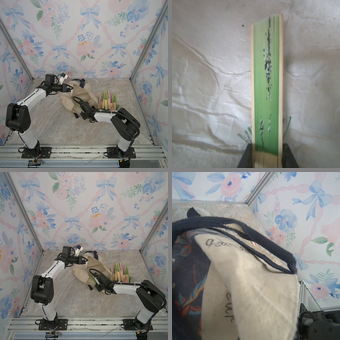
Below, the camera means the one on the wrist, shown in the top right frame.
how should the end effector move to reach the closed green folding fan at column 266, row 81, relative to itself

Shift 0.5 centimetres left, 4.9 centimetres up and 2.1 centimetres forward.

